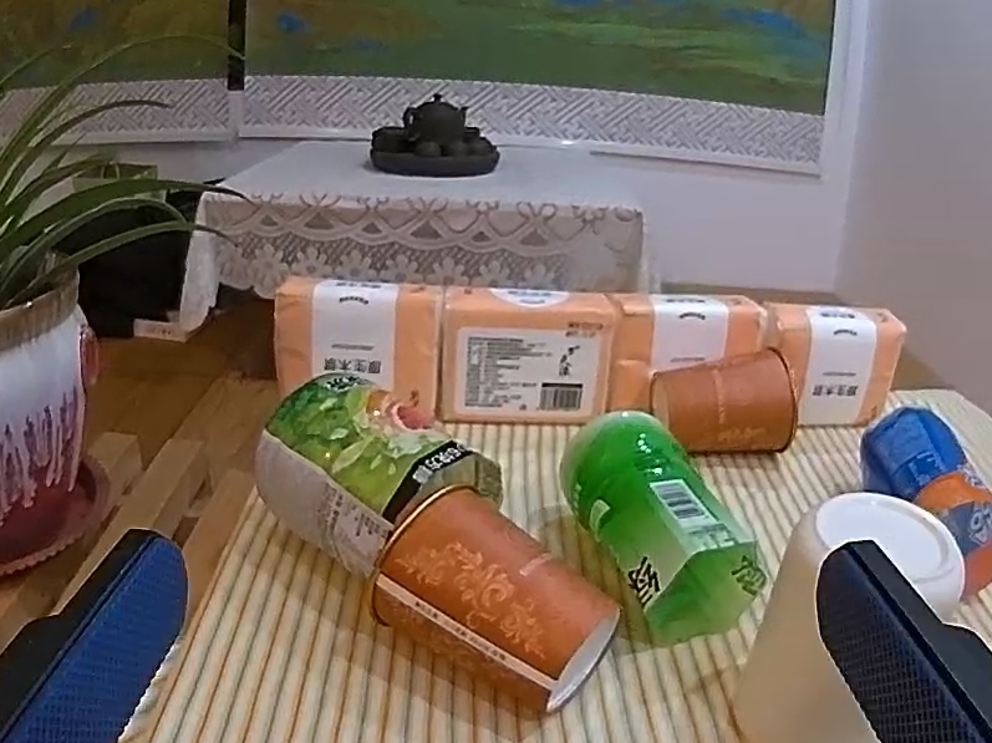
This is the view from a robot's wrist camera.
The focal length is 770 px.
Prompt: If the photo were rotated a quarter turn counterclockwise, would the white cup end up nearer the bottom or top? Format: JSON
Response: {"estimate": "top"}

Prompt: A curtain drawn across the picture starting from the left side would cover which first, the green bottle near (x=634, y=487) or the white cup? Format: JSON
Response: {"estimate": "the green bottle"}

